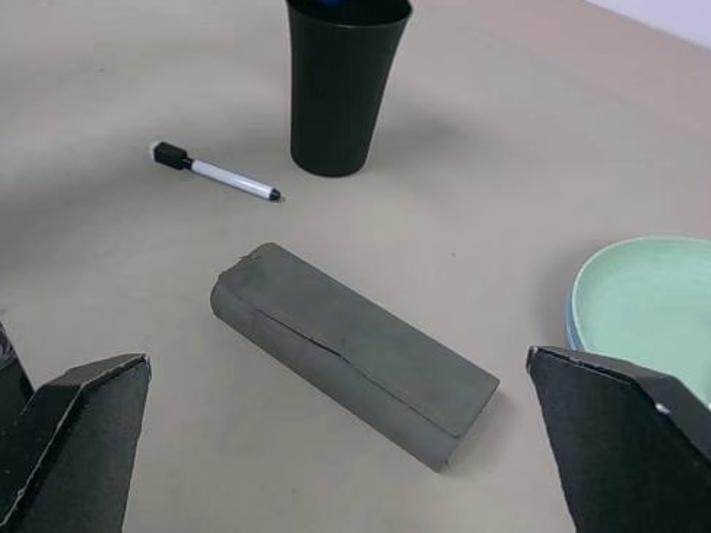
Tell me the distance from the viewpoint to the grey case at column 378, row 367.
Looks like 27.0 cm.

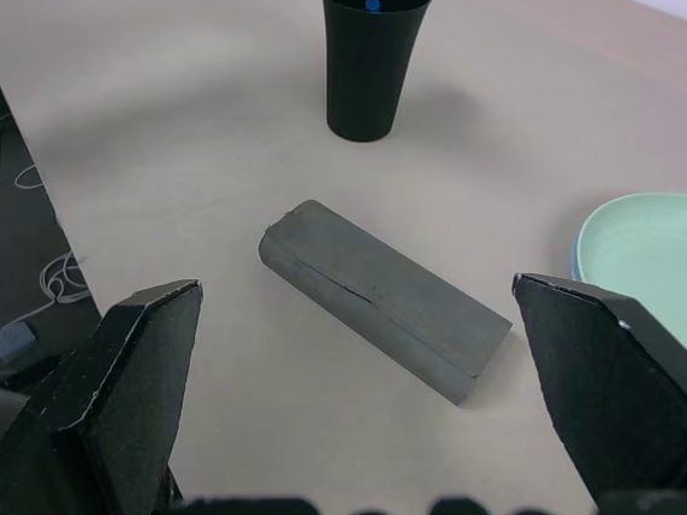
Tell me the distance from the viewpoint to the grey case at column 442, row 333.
Looks like 24.9 cm.

